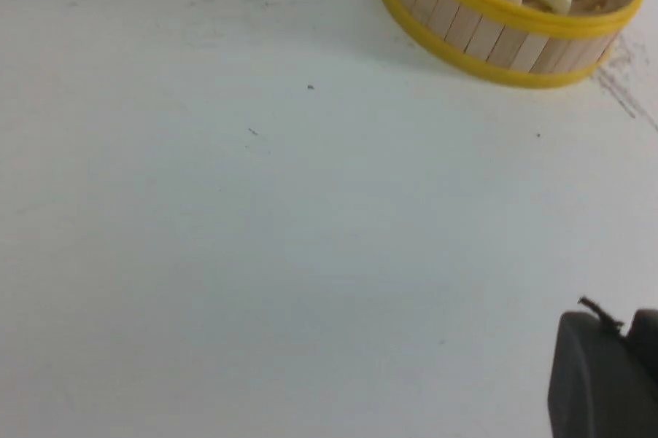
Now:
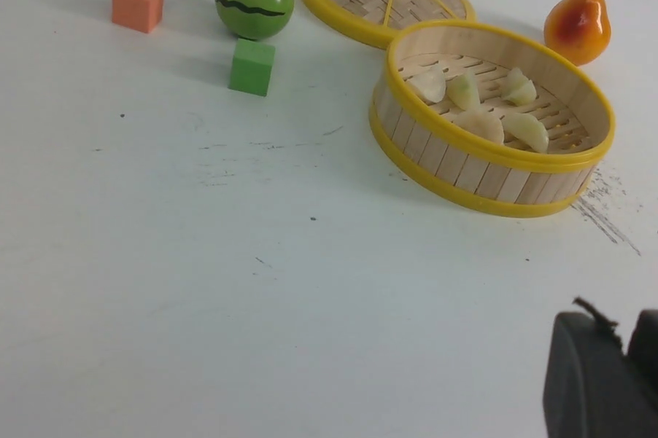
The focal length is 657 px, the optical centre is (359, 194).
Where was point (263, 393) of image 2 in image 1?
[255, 268]
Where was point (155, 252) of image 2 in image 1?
[139, 119]
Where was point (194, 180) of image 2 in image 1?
[180, 40]
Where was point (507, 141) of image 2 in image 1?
[525, 1]
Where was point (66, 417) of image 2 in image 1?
[50, 289]
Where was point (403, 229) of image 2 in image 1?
[406, 99]
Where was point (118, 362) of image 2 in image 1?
[103, 234]
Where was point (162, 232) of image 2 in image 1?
[146, 97]
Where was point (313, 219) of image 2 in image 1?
[310, 85]
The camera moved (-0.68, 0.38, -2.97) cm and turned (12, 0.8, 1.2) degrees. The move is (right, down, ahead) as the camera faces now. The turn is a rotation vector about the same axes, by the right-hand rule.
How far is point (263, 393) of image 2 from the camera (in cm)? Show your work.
Match in image 1: (255, 268)
Lens distortion: small
With the camera's turn undone = (255, 268) rotated by (-12, -0.8, -1.2) degrees = (243, 416)
Parallax in y = 416 - 393 = 23 px
Pixels from centre = 416 - 194 = 222 px
Depth = (focal length * move down - pixels from centre * move ahead) / parallax = (657 * 0.38 - 222 * (-2.97)) / 23 = (249.66 - (-659.34)) / 23 = 909 / 23 = 39.5 cm
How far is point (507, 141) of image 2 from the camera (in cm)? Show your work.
Match in image 1: (525, 1)
Lens distortion: small
With the camera's turn undone = (525, 1) rotated by (-12, -0.8, -1.2) degrees = (507, 141)
Parallax in x = 507 - 507 = 0 px, too small to triangulate
Depth ≈ 60.0 cm
